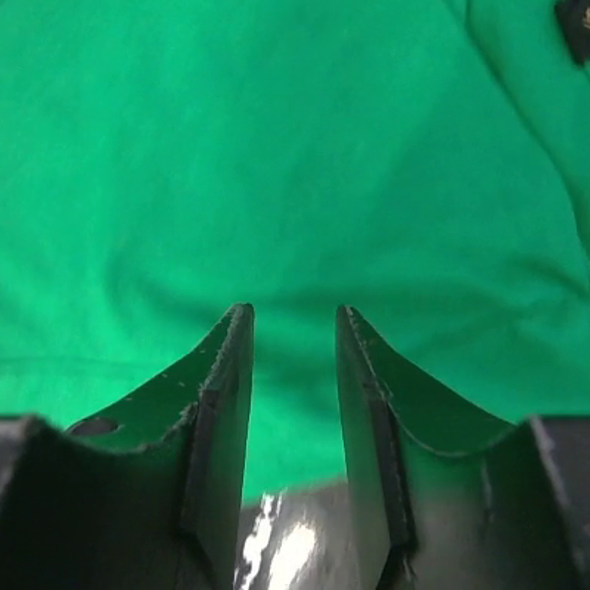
so is the green cloth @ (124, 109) left of the tool tip or what
Answer yes or no.

Yes.

The green cloth: still ahead of the fingertips after they advance 30 mm in the direction they face? Answer yes or no.

Yes.

